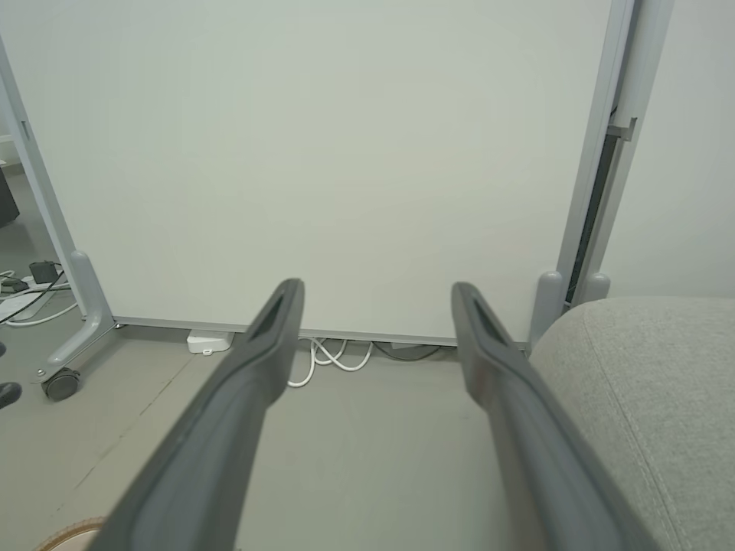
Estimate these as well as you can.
For this image, determine the depth of the spot at (x=96, y=40).
Answer: 59.2 cm
Is it more than 60 cm from the camera to the spot at (x=167, y=273)?
Answer: yes
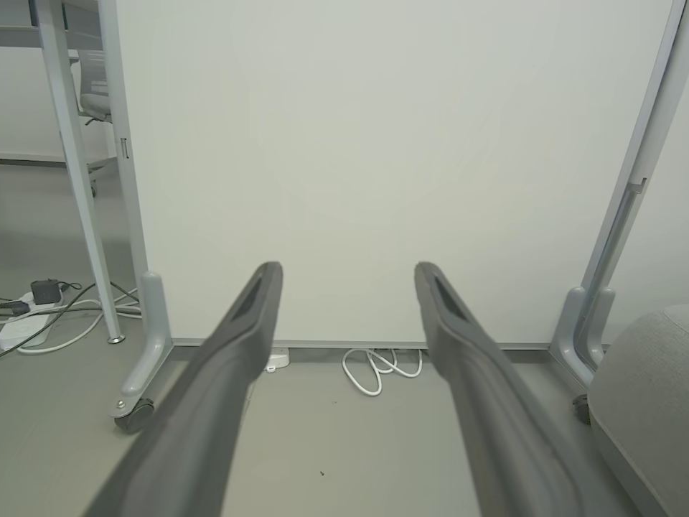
For this image, determine the depth of the spot at (x=113, y=322).
Answer: 90.3 cm
Is it more than 140 cm from the camera to the spot at (x=24, y=91)?
Answer: yes
